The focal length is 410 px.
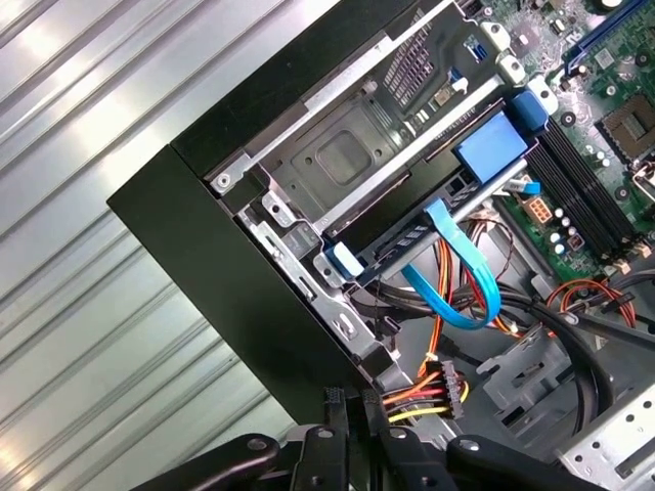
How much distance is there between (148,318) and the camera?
34.7cm

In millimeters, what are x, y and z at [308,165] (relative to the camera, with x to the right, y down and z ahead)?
(-16, -71, 337)

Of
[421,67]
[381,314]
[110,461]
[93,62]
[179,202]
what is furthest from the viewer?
[110,461]

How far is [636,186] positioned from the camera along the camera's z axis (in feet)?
1.091

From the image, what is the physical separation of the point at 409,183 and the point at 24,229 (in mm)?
333

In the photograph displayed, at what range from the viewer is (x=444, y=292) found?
0.895 ft

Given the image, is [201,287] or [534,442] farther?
[534,442]

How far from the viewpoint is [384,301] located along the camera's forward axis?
10.89 inches

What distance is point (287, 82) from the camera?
6.36 inches

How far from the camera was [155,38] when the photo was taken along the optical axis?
1.080ft

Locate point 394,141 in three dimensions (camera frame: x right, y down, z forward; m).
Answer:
(0.056, -0.091, 0.336)

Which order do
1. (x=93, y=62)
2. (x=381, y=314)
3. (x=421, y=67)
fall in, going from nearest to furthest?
(x=421, y=67) → (x=381, y=314) → (x=93, y=62)

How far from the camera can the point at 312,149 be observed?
1.102 ft

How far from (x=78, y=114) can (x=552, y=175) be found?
1.283 ft

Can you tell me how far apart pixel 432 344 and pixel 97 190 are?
11.66 inches

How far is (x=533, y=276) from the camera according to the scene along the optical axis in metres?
0.344

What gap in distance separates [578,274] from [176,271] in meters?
0.321

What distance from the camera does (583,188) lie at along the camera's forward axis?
12.82 inches

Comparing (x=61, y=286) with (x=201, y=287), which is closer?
(x=201, y=287)

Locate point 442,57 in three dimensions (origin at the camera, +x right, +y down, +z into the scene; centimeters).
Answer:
(6.2, -10.4, 21.7)

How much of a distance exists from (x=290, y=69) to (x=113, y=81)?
0.803 feet

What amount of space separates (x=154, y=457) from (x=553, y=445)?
12.45 inches

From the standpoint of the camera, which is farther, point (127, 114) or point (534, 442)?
point (127, 114)
